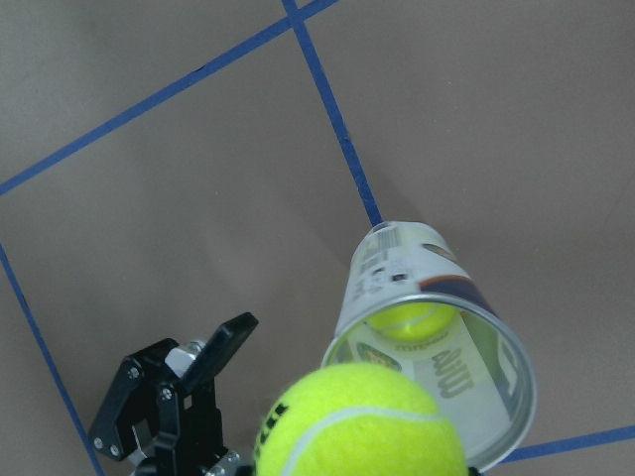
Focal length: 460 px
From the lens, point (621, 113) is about 32cm away.
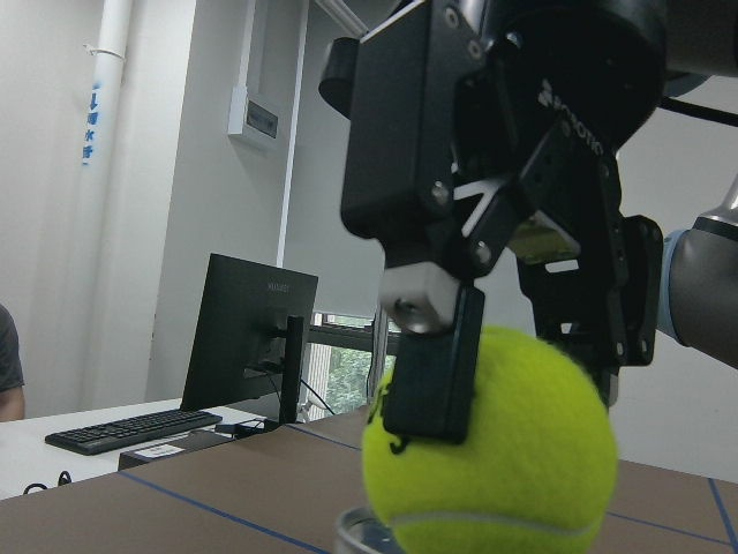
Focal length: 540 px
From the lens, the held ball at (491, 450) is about 12cm away.
